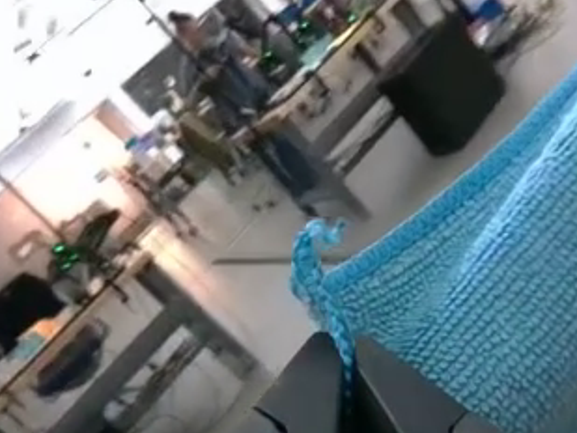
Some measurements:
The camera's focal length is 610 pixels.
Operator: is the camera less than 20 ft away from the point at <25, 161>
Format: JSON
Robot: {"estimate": true}
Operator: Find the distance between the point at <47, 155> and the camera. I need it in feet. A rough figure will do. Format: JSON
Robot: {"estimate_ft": 12}
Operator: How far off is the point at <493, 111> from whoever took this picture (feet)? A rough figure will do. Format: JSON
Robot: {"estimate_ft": 12}
